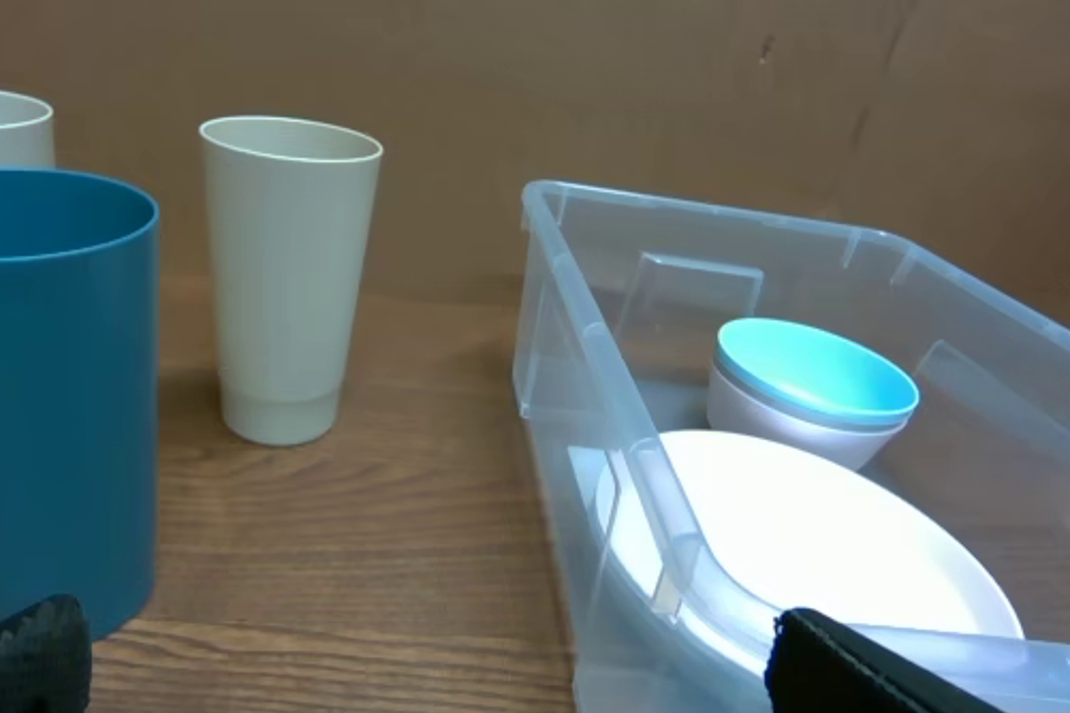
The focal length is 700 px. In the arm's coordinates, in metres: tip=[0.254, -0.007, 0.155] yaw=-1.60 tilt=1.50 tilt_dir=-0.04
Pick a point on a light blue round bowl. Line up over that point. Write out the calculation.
Light blue round bowl: at (810, 372)
Going straight down, the gripper lands: below the image
Error right in the image ≈ 0.252 m
Error up in the image ≈ 0.313 m
Image right, in the arm's axes = (cos(yaw), sin(yaw)) = (cos(-1.60), sin(-1.60)) = (-0.029, -1.000)
Image up, in the arm's axes = (-sin(yaw), cos(yaw)) = (1.000, -0.029)
Move = error right × image right + error up × image up = 0.252 × (-0.029, -1.000) + 0.313 × (1.000, -0.029) = (0.306, -0.261) m
Target = tip + move = (0.254, -0.007) + (0.306, -0.261) = (0.560, -0.268) m
Distance to move = √(0.306² + (-0.261)²) = 0.402 m
Lined up before moving (within 0.02 m)? 0.402 ≥ 0.02, so no
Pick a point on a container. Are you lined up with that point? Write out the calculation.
Container: at (654, 267)
Going straight down, the gripper lands: below the image
Error right in the image ≈ 0.167 m
Error up in the image ≈ 0.399 m
Image right, in the arm's axes = (cos(yaw), sin(yaw)) = (cos(-1.60), sin(-1.60)) = (-0.029, -1.000)
Image up, in the arm's axes = (-sin(yaw), cos(yaw)) = (1.000, -0.029)
Move = error right × image right + error up × image up = 0.167 × (-0.029, -1.000) + 0.399 × (1.000, -0.029) = (0.394, -0.179) m
Target = tip + move = (0.254, -0.007) + (0.394, -0.179) = (0.648, -0.186) m
Distance to move = √(0.394² + (-0.179)²) = 0.433 m
Lined up (within 0.02 m)? 0.433 ≥ 0.02, so no
